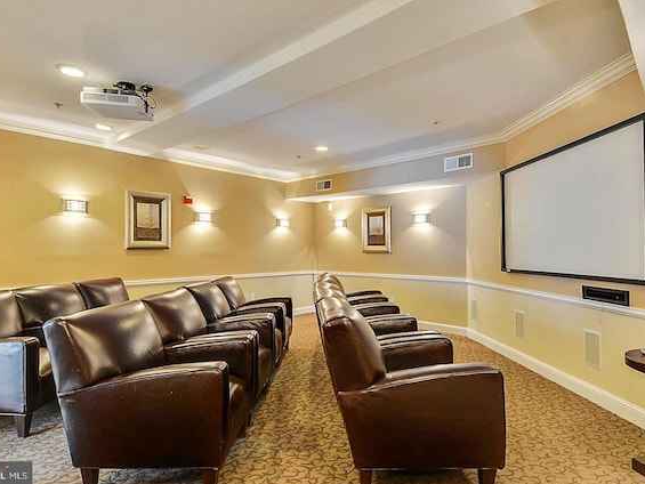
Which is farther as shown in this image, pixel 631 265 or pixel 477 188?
pixel 477 188

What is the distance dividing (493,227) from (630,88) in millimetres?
2105

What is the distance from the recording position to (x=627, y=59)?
2.72 m

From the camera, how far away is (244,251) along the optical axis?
632 cm

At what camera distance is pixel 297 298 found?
7176 mm

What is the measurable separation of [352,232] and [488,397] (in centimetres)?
509

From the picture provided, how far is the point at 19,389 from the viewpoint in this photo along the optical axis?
248cm

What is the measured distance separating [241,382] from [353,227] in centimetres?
467

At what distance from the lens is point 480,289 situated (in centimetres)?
504

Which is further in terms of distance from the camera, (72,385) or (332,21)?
(332,21)

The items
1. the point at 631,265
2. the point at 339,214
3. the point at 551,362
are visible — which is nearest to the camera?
the point at 631,265

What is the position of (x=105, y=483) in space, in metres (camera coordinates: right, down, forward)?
(-1.18, 1.31, 2.03)

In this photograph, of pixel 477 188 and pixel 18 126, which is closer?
pixel 18 126

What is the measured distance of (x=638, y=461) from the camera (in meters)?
2.16

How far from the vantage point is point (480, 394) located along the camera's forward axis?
180cm

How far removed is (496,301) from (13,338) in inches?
187

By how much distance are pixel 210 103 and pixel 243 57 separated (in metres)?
0.68

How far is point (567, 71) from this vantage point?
9.69 feet

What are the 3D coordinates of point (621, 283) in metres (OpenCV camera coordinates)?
(2.22, 0.31, 2.82)

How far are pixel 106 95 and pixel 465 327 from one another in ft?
16.6

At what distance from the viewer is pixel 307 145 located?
5072 millimetres

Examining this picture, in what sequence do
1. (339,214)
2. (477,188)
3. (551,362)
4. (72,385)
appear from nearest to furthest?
(72,385) < (551,362) < (477,188) < (339,214)

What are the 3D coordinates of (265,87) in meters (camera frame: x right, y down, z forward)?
(-0.44, -1.19, 2.90)
